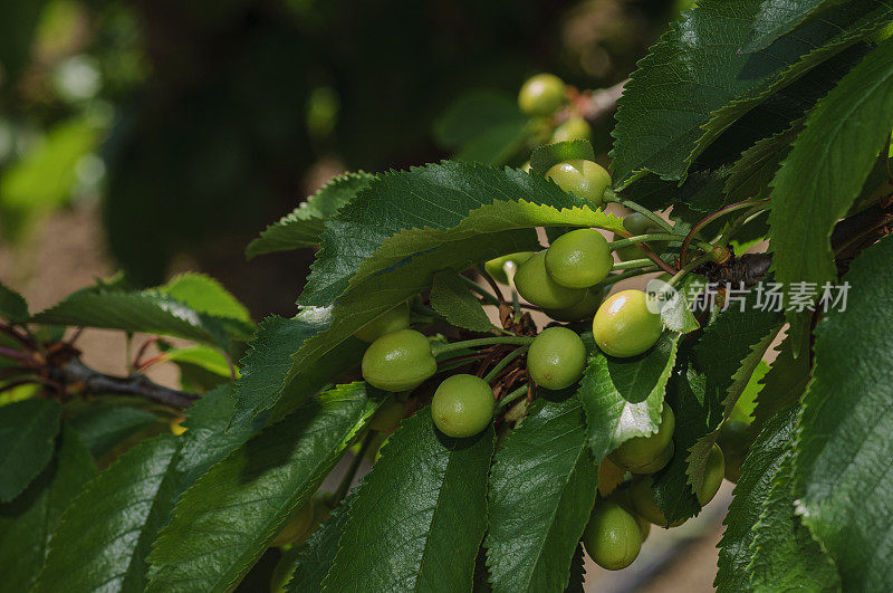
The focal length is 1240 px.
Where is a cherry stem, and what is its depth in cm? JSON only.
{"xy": [480, 343], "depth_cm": 27.5}
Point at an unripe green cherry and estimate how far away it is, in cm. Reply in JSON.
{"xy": [399, 361], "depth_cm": 26.6}
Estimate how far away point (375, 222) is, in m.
0.264
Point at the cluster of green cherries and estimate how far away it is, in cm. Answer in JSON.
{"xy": [636, 494], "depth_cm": 28.4}
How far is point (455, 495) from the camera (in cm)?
26.9
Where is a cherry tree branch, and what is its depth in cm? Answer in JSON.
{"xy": [118, 385], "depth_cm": 38.5}
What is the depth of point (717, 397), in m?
0.262
